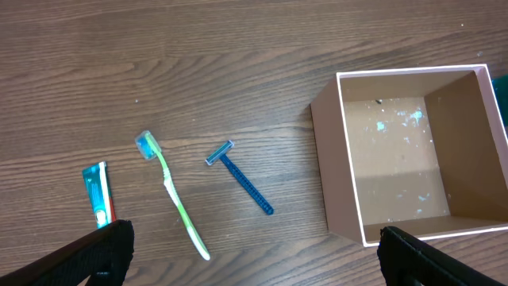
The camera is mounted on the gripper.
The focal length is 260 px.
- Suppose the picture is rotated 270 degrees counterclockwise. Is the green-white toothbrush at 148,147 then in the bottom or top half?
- Top.
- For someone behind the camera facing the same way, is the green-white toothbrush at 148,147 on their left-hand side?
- Yes.
